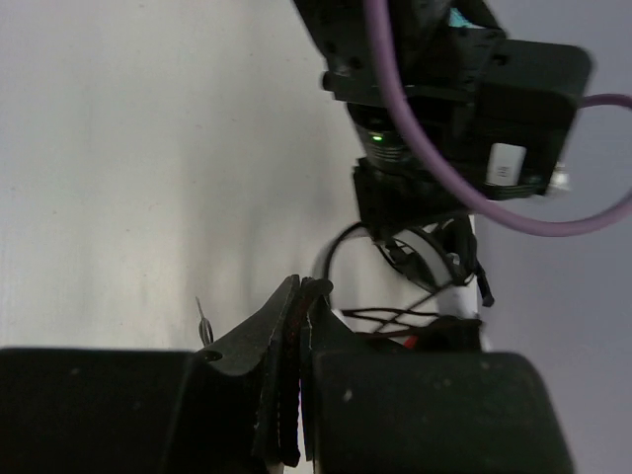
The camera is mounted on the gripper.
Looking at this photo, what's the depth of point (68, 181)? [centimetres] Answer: I'd estimate 37.5 cm.
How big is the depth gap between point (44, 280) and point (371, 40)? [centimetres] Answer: That's about 19.3 cm.
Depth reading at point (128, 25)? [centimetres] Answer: It's about 41.7 cm away.
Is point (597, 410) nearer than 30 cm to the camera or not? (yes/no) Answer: No
